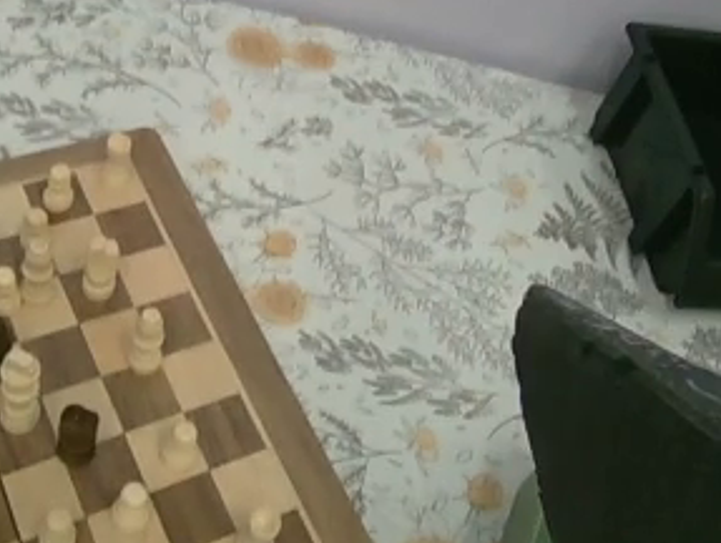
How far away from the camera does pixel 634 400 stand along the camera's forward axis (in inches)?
4.33

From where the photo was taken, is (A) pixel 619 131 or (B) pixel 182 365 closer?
(B) pixel 182 365

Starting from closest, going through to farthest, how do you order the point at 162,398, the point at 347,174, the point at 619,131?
the point at 162,398 → the point at 347,174 → the point at 619,131

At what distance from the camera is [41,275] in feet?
1.492

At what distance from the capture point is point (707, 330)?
0.611 m

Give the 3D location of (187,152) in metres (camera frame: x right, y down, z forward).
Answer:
(-0.106, -0.073, 0.586)

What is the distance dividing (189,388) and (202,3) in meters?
0.311

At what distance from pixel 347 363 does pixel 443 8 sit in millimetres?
275

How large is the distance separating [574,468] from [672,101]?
510 mm

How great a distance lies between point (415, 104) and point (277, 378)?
25.0cm

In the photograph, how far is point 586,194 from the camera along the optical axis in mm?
651

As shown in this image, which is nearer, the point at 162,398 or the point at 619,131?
the point at 162,398

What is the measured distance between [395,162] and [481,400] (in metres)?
0.166

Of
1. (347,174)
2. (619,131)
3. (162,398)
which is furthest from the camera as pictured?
(619,131)

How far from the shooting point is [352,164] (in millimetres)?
614

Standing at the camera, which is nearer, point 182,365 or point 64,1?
point 182,365

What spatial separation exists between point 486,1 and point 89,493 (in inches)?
16.45

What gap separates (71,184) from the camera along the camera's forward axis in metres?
0.519

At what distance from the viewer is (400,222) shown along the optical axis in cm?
59.7

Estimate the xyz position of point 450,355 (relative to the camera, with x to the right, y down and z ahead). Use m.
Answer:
(0.048, 0.045, 0.552)

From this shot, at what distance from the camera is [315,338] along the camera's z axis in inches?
21.12

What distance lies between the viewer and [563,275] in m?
0.607

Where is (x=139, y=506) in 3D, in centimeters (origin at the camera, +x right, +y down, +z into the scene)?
(-9.2, 9.7, 40.8)
